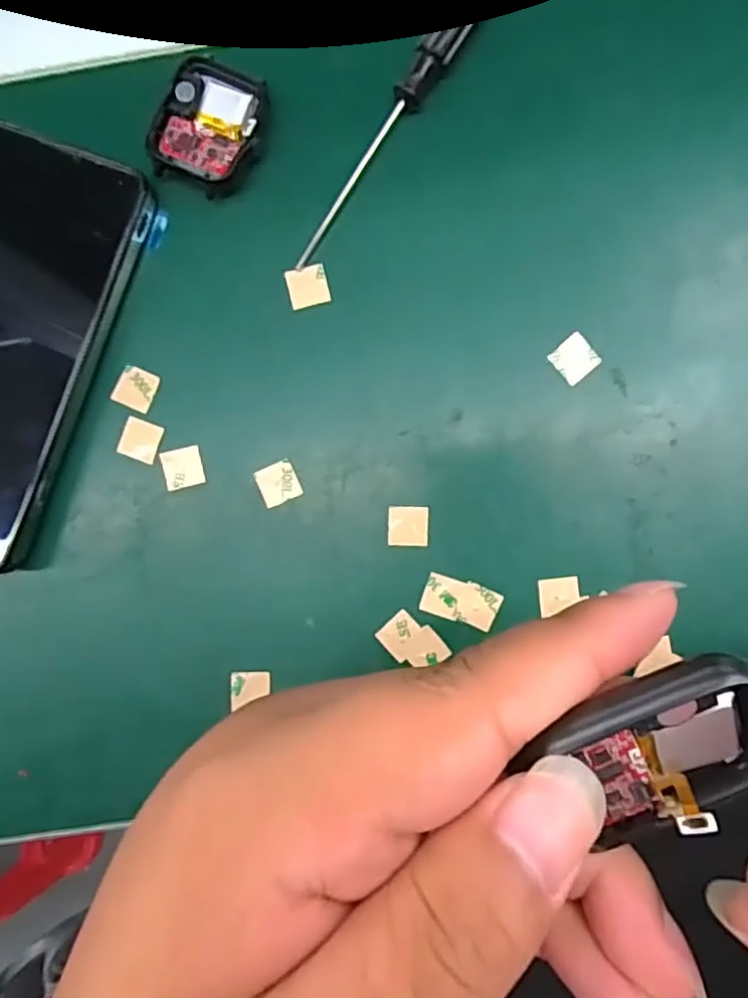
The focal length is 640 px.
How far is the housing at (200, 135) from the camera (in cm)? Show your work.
Edge pixels: (209, 58), (156, 175)
Actual size ≈ 4.9 cm
Size in pixels = √((209 - 156)² + (175 - 58)²) = 128 px
Distance from the camera = focal length · actual size / size in pixels = 640 · 4.9 / 128 = 24.5 cm
